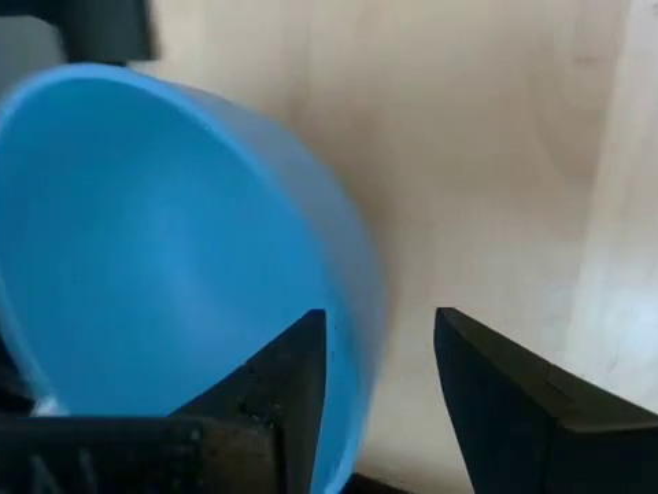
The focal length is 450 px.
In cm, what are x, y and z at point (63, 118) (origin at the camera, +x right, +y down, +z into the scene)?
(-8.5, -4.1, 14.3)

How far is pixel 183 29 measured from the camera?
0.622 ft

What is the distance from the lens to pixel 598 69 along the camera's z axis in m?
0.12

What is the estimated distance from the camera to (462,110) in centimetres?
14.4

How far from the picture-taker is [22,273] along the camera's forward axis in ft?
0.53

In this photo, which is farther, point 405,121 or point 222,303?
point 222,303

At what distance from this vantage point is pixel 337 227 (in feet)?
0.42

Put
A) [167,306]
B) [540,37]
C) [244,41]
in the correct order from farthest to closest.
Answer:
[167,306]
[244,41]
[540,37]

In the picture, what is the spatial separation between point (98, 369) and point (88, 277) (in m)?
0.04

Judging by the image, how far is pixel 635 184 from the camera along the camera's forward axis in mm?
126

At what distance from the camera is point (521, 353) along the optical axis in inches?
3.06

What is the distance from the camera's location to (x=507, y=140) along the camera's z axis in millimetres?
140

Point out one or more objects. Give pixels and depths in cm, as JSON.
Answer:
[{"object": "blue bowl", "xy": [158, 261], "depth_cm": 19.6}]

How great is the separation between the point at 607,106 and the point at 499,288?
0.216 feet

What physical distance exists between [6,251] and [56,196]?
25 millimetres

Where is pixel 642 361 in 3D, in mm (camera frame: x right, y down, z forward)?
(101, 37, 139)

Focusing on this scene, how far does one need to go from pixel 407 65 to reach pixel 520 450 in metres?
0.12

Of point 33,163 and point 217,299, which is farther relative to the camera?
point 217,299
